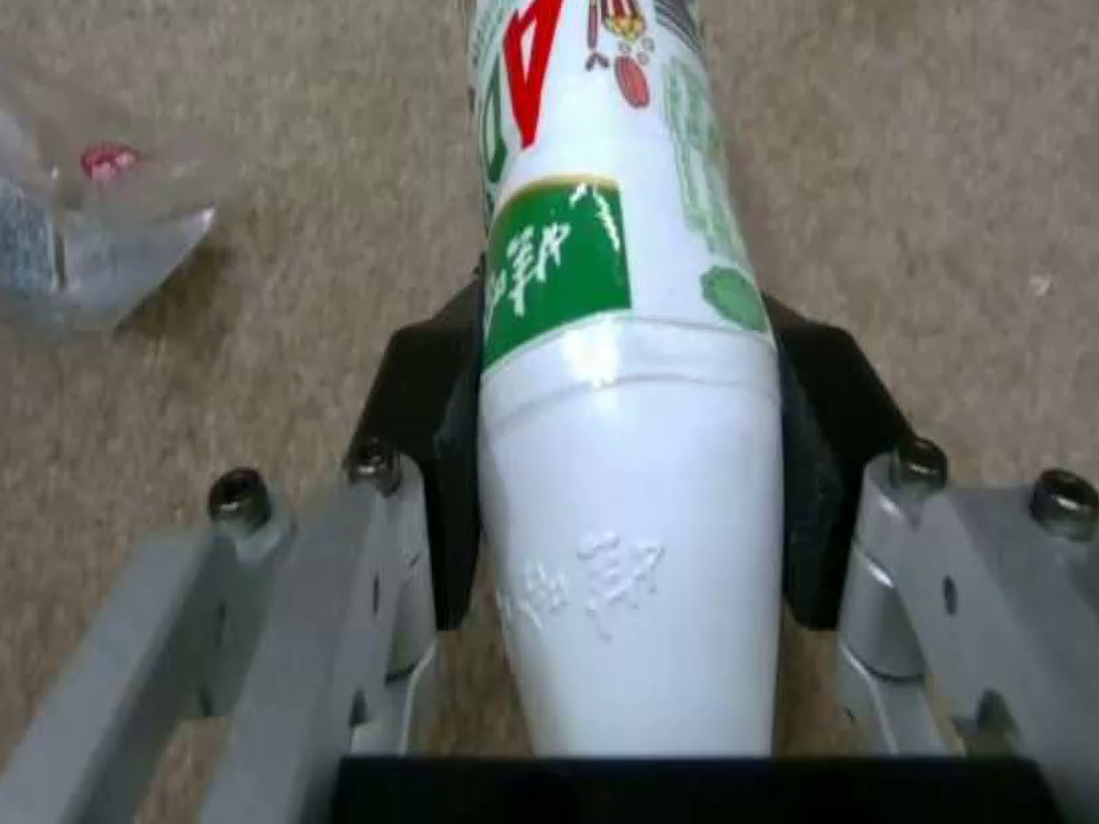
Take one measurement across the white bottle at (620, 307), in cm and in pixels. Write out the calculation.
Real span ≈ 4.4 cm
Edges: (484, 312), (759, 302)
Span in the image = sqrt((759 - 484)^2 + (312 - 302)^2) = 275 px
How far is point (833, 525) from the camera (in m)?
0.087
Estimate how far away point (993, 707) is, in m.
0.065
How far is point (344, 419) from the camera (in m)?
0.142
